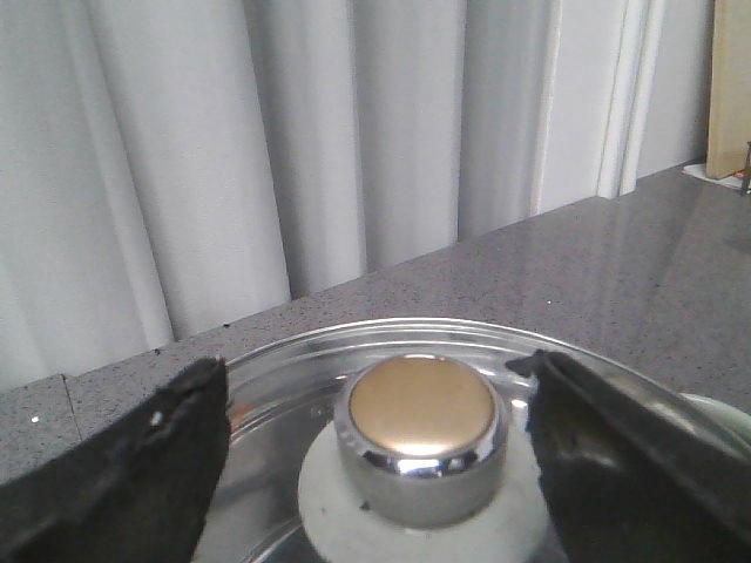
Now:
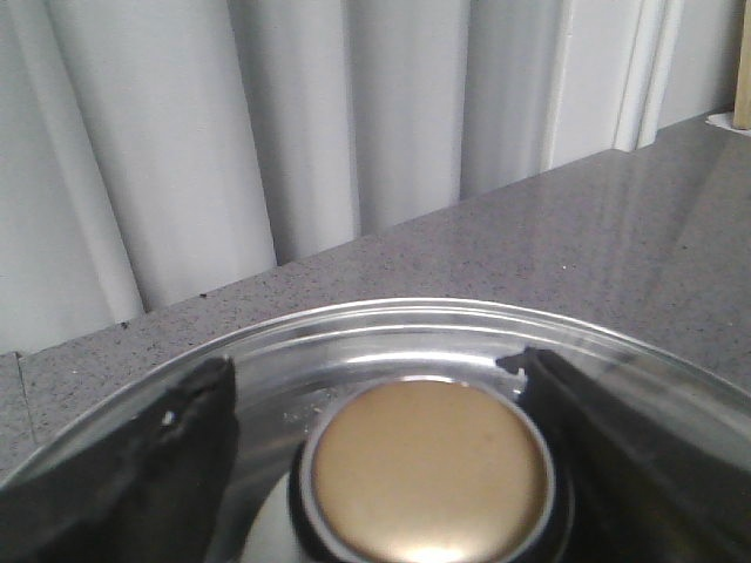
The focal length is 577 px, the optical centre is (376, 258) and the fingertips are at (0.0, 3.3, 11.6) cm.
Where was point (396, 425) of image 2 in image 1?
[398, 380]
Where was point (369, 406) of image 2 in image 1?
[381, 372]
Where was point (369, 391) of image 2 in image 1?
[381, 364]
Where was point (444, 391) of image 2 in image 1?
[431, 361]
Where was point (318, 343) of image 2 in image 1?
[329, 356]
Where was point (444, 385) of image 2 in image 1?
[430, 359]
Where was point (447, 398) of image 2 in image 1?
[433, 365]
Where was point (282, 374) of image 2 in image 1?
[297, 382]
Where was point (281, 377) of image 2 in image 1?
[296, 384]
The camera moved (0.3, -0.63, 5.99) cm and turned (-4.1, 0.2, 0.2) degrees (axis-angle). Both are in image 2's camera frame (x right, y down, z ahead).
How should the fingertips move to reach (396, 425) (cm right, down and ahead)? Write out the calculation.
In image 1: (398, 380)
Lens distortion: small
Without the rotation = (398, 380) rotated by (4.1, -0.2, -0.2) degrees = (396, 337)
Disparity in y = 337 − 425 = -88 px
Pixels from centre = 337 − 258 = 79 px
Depth = (focal length × move down − pixels from centre × move ahead) / disparity = (577 × (-0.63) − 79 × 5.99) / (-88) = (-363.51 − 473.21) / (-88) = -836.72 / (-88) = 9.5 cm
Right of the camera = (x − centre x) × depth / focal length = (396 − 376) × 9.5 / 577 = 0.3 cm
Down from the camera = (y − centre y) × depth / focal length = (425 − 258) × 9.5 / 577 = 2.7 cm
Offset = (right, down, depth) − fingertips = (0.3, 2.7, 9.5) − (0.0, 3.3, 11.6) = (0.3, -0.6, -2.1) cm
Would closing now pinch that exact spot? maybe
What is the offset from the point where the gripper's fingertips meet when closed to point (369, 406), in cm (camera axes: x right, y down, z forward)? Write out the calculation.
In image 1: (381, 372)
Lens distortion: small
Without the rotation = (381, 372) rotated by (4.1, -0.2, -0.2) degrees = (379, 330)
Disparity in y = 330 − 406 = -76 px
Pixels from centre = 330 − 258 = 72 px
Depth = (focal length × move down − pixels from centre × move ahead) / disparity = (577 × (-0.63) − 72 × 5.99) / (-76) = (-363.51 − 431.28) / (-76) = -794.79 / (-76) = 10.5 cm
Right of the camera = (x − centre x) × depth / focal length = (369 − 376) × 10.5 / 577 = -0.1 cm
Down from the camera = (y − centre y) × depth / focal length = (406 − 258) × 10.5 / 577 = 2.7 cm
Offset = (right, down, depth) − fingertips = (-0.1, 2.7, 10.5) − (0.0, 3.3, 11.6) = (-0.1, -0.6, -1.1) cm
Would closing now pinch that exact spot? yes
